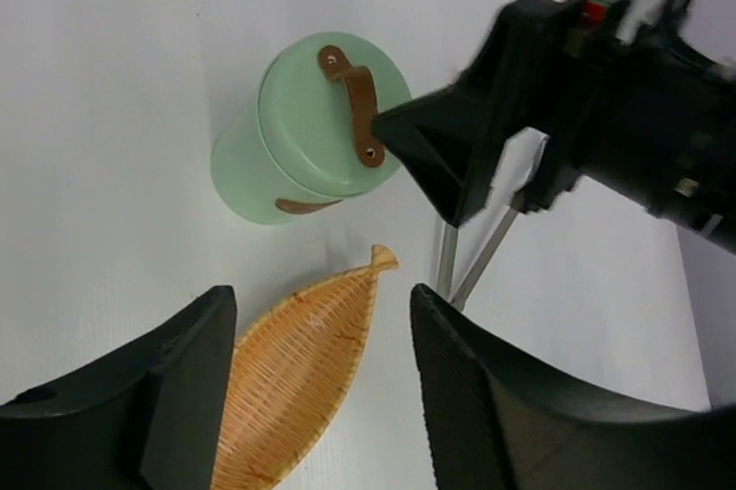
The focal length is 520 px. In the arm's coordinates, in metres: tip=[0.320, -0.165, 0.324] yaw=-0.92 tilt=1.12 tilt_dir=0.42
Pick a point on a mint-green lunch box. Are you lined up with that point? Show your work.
Mint-green lunch box: at (301, 152)
Where the gripper would land if it went straight down: (161, 320)
Gap right in the image ≈ 0.056 m
Gap up in the image ≈ 0.100 m
Image right, in the arm's axes = (cos(yaw), sin(yaw)) = (cos(-0.92), sin(-0.92)) = (0.606, -0.796)
Image up, in the arm's axes = (-sin(yaw), cos(yaw)) = (0.796, 0.606)
Move = gap right × image right + gap up × image up = 0.056 × (0.606, -0.796) + 0.100 × (0.796, 0.606) = (0.114, 0.016) m
New position = tip + move = (0.320, -0.165) + (0.114, 0.016) = (0.434, -0.149) m
Distance to move = √(0.114² + 0.016²) = 0.115 m
Lined up (within 0.02 m)? 0.115 ≥ 0.02, so no
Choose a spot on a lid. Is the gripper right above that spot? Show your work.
Lid: at (303, 106)
Where the gripper would land if it went straight down: (161, 320)
Gap right in the image ≈ 0.055 m
Gap up in the image ≈ 0.129 m
Image right, in the arm's axes = (cos(yaw), sin(yaw)) = (cos(-0.92), sin(-0.92)) = (0.606, -0.796)
Image up, in the arm's axes = (-sin(yaw), cos(yaw)) = (0.796, 0.606)
Move = gap right × image right + gap up × image up = 0.055 × (0.606, -0.796) + 0.129 × (0.796, 0.606) = (0.136, 0.034) m
New position = tip + move = (0.320, -0.165) + (0.136, 0.034) = (0.456, -0.131) m
Distance to move = √(0.136² + 0.034²) = 0.140 m
Lined up (within 0.02 m)? 0.140 ≥ 0.02, so no
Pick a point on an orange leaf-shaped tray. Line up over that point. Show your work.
Orange leaf-shaped tray: at (295, 363)
Where the gripper would land if it went straight down: (161, 320)
Gap right in the image ≈ 0.116 m
Gap up in the image ≈ -0.036 m
Image right, in the arm's axes = (cos(yaw), sin(yaw)) = (cos(-0.92), sin(-0.92)) = (0.606, -0.796)
Image up, in the arm's axes = (-sin(yaw), cos(yaw)) = (0.796, 0.606)
Move = gap right × image right + gap up × image up = 0.116 × (0.606, -0.796) + (-0.036) × (0.796, 0.606) = (0.042, -0.114) m
New position = tip + move = (0.320, -0.165) + (0.042, -0.114) = (0.362, -0.279) m
Distance to move = √(0.042² + (-0.114)²) = 0.121 m
Lined up before the move (within 0.02 m)? 0.121 ≥ 0.02, so no
